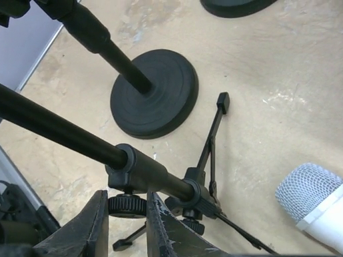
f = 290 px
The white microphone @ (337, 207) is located 14 centimetres from the end effector's fingertips.
